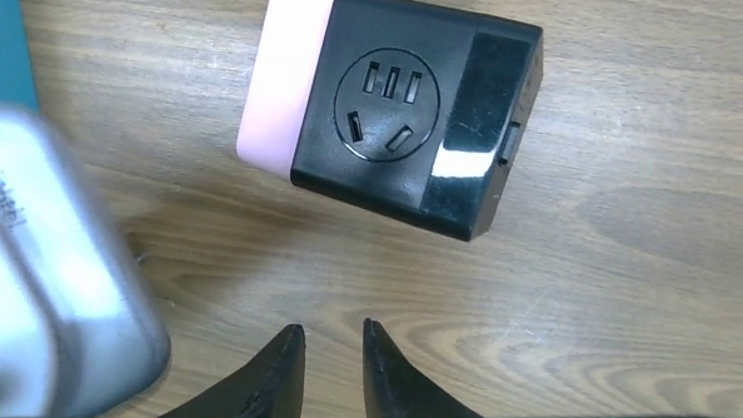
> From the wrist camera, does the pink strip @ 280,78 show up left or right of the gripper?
left
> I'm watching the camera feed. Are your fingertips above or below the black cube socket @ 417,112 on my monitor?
below
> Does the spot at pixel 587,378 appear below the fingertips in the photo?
yep
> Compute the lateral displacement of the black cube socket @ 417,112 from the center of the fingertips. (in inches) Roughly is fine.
1 right
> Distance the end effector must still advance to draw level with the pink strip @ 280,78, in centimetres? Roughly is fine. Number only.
7
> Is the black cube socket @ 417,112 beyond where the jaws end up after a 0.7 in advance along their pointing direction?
yep
